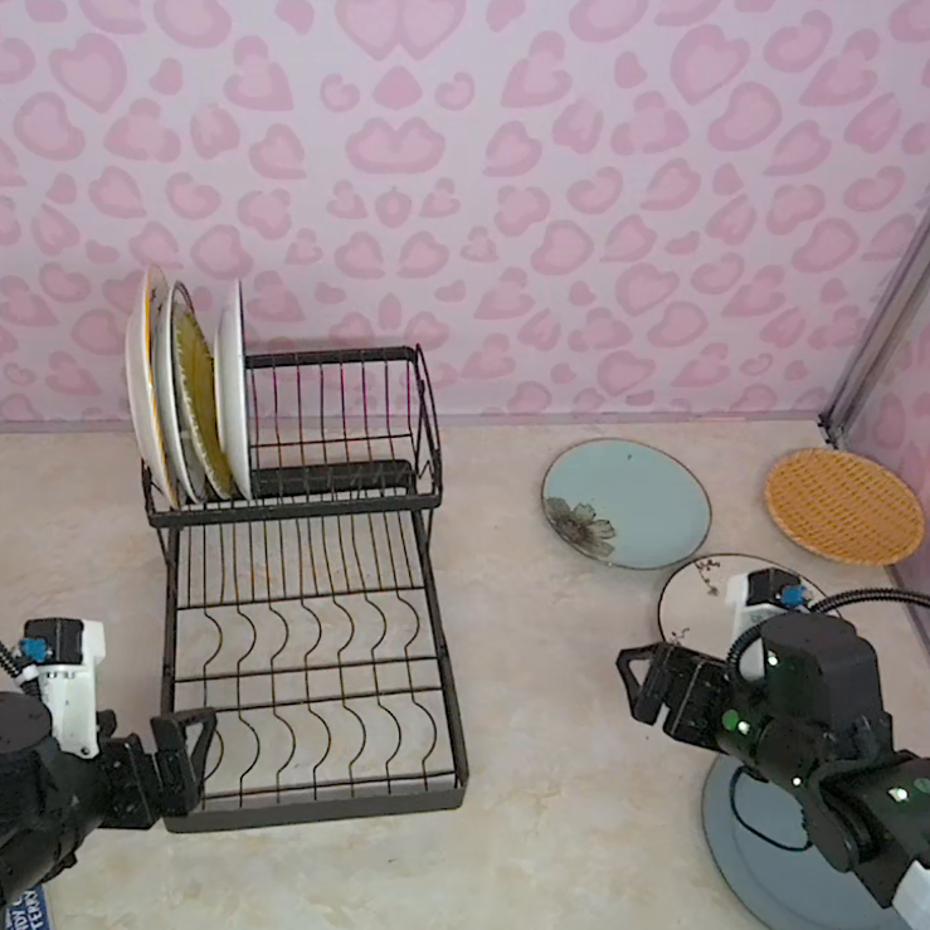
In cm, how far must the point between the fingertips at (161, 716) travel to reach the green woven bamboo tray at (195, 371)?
27.8
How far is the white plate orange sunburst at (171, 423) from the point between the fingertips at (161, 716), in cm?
23.1
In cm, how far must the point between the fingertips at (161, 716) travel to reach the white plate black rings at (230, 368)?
28.6
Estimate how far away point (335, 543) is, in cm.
108.2
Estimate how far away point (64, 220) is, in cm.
103.9
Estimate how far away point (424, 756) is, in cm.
91.8
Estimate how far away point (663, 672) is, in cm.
72.2
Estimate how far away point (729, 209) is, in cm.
103.5
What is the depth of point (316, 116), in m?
0.958
